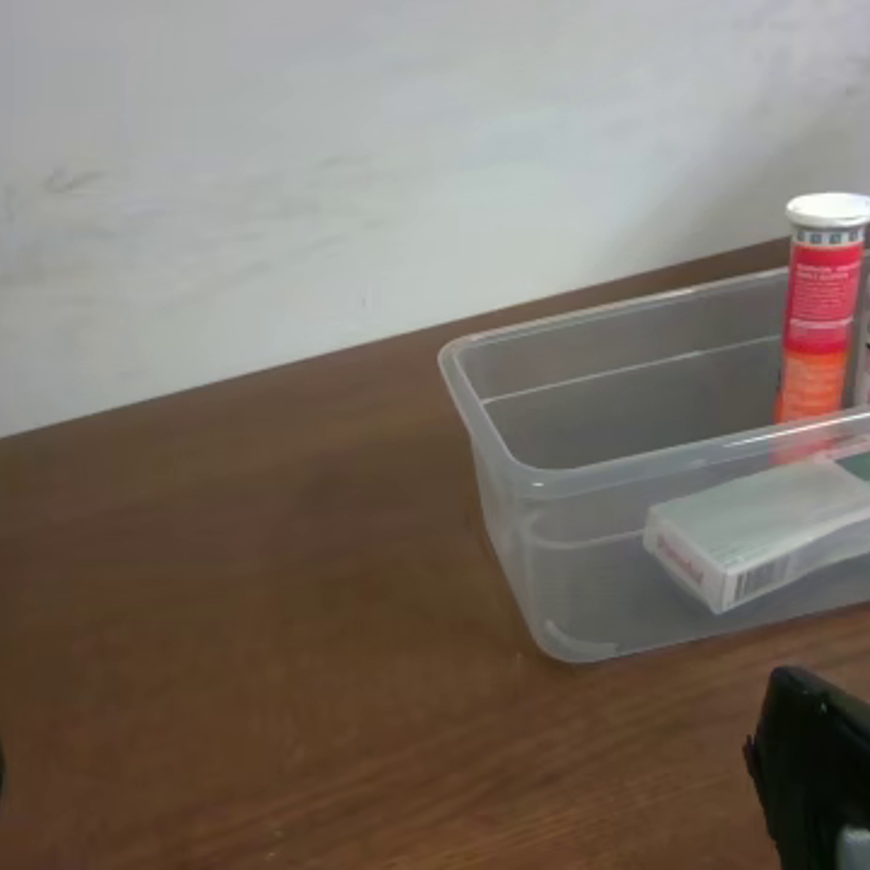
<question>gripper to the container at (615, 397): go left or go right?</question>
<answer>right</answer>
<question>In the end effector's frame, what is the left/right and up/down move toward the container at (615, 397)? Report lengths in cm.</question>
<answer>11.6 right, 8.5 down</answer>
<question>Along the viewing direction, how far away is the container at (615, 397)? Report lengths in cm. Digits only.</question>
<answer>39.6</answer>
